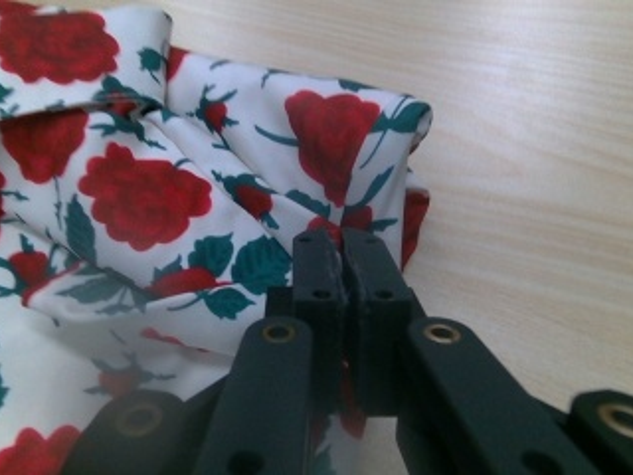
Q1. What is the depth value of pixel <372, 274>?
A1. Somewhere near 8.4 cm.

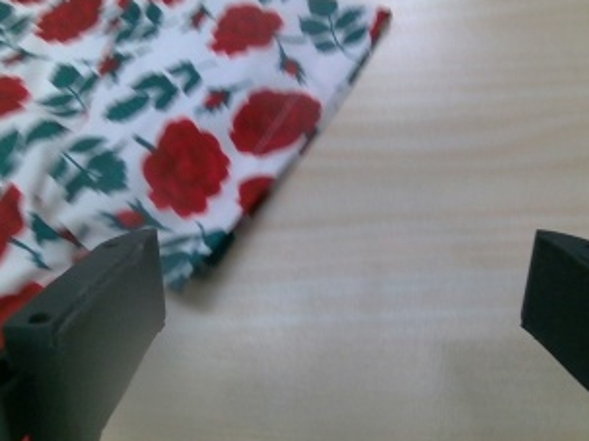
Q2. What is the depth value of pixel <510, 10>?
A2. Somewhere near 19.5 cm.

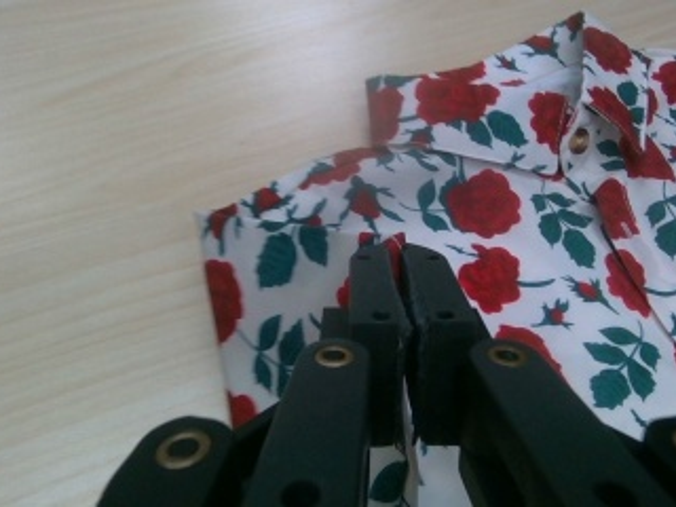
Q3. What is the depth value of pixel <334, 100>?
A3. Somewhere near 25.2 cm.

